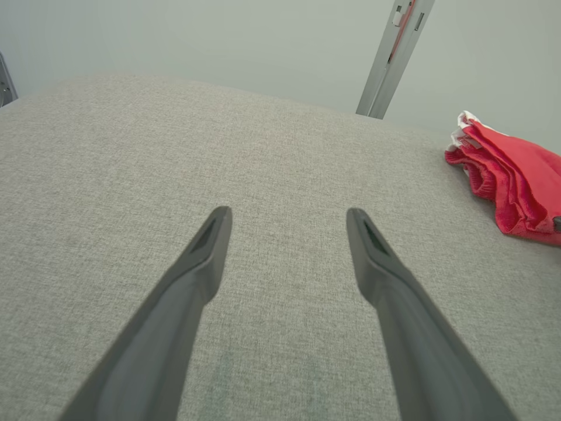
1. Identify the one closer to the camera: the spot at pixel 141,25 or the spot at pixel 58,390.
The spot at pixel 58,390
2. depth check: the spot at pixel 28,228 vs the plain pale wall at pixel 198,35, which is farther
The plain pale wall at pixel 198,35
3. How far does the camera sit from the metal post at pixel 394,58 (cm)?
~65.0 cm
4. The spot at pixel 322,47 and the spot at pixel 14,152: which one is nearer to the camera?
The spot at pixel 14,152
